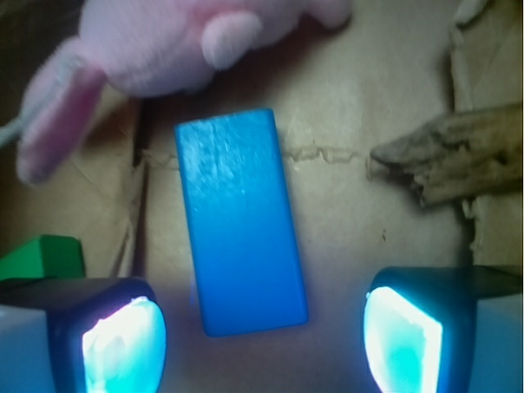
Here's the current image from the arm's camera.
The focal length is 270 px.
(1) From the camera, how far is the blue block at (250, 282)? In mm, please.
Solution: Around 73 millimeters.
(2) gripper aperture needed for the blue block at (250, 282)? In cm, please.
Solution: Around 2.9 centimeters across.
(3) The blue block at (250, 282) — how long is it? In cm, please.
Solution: About 6.0 centimeters, I think.
